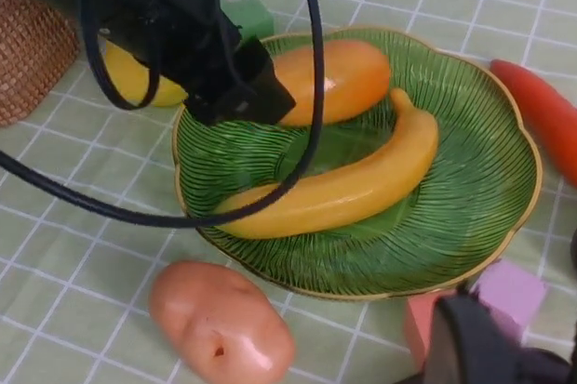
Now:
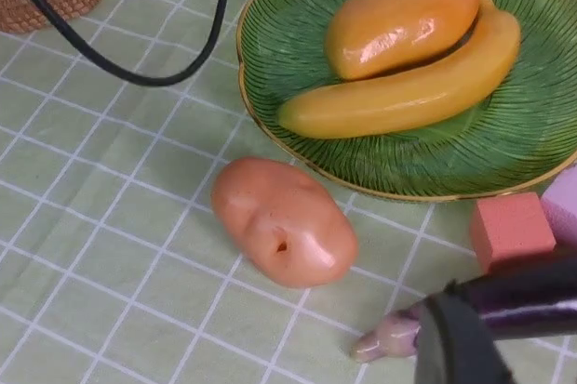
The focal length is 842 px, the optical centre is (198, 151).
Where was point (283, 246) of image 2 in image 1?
[220, 351]
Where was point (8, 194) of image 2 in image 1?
out of view
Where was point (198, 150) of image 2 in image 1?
[137, 252]
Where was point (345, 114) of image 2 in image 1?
[279, 215]
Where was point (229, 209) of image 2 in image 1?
[166, 314]
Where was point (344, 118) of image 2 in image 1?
[278, 219]
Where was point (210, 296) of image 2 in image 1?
out of view
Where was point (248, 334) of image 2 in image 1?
out of view
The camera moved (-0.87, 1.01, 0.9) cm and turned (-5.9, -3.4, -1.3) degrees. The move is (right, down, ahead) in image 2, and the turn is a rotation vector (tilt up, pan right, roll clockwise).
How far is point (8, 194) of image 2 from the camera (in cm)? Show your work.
Same point in image 1: out of view, so can't triangulate
Estimated depth ≈ 58.4 cm
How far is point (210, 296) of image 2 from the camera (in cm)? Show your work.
Same point in image 1: out of view, so can't triangulate
Estimated depth ≈ 52.3 cm
